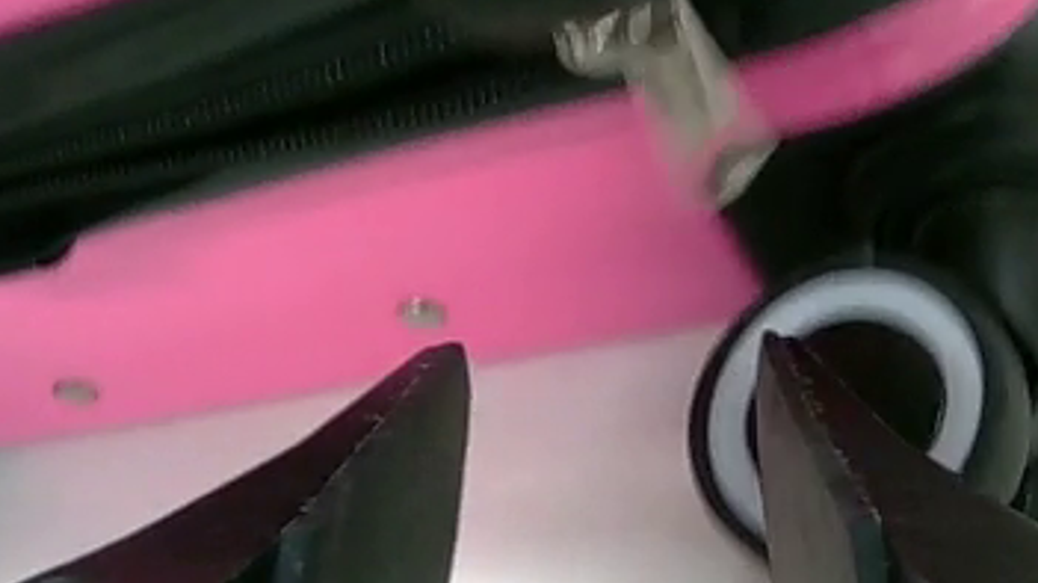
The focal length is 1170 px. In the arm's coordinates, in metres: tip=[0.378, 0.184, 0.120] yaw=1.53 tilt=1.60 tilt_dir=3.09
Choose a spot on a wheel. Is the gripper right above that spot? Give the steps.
Wheel: pixel (912, 341)
Spot straight below the gripper: (729, 518)
Offset right in the picture ≈ 0.033 m
Offset up in the picture ≈ 0.016 m
Picture right, in the arm's axes = (cos(yaw), sin(yaw)) = (cos(1.53), sin(1.53)) = (0.041, 0.999)
Picture up, in the arm's axes = (-sin(yaw), cos(yaw)) = (-0.999, 0.041)
Move = offset right × picture right + offset up × picture up = 0.033 × (0.041, 0.999) + 0.016 × (-0.999, 0.041) = (-0.015, 0.034) m
New position = tip + move = (0.378, 0.184) + (-0.015, 0.034) = (0.363, 0.218) m
Distance to move = √((-0.015)² + 0.034²) = 0.037 m
Lined up (within 0.02 m)? 0.037 ≥ 0.02, so no
